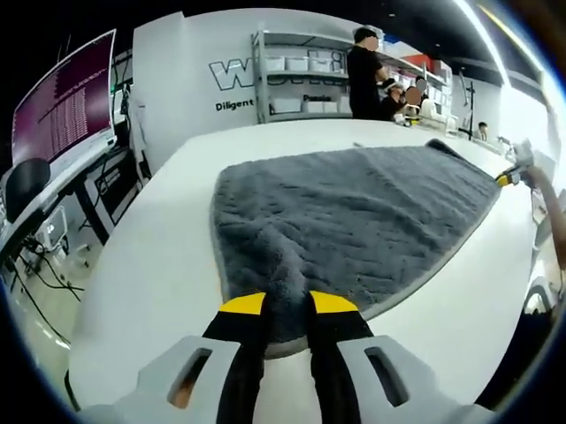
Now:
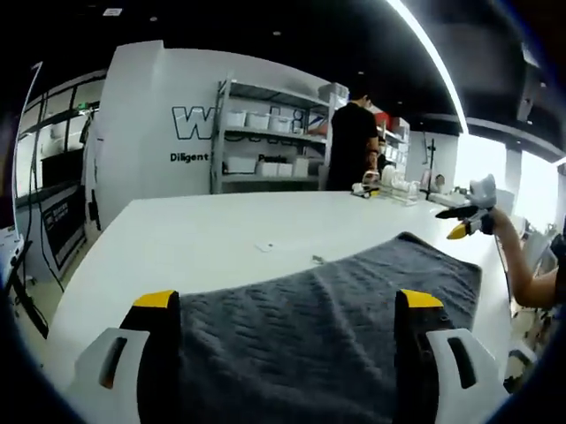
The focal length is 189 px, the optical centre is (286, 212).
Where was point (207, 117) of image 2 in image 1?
[246, 67]
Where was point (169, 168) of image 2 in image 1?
[216, 117]
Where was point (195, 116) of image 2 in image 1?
[233, 68]
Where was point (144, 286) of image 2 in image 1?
[223, 165]
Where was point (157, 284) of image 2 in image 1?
[234, 162]
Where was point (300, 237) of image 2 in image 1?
[345, 138]
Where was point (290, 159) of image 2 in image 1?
[334, 97]
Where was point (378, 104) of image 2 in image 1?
[415, 46]
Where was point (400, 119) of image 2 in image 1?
[441, 62]
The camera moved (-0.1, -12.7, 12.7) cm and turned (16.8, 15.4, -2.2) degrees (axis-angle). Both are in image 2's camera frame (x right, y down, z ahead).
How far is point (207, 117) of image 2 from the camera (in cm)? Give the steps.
Match in image 1: (246, 67)
Lens distortion: too large to triangulate
Depth ≈ 213.6 cm
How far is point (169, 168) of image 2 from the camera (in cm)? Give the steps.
Match in image 1: (216, 117)
Lens distortion: too large to triangulate
Depth ≈ 204.0 cm
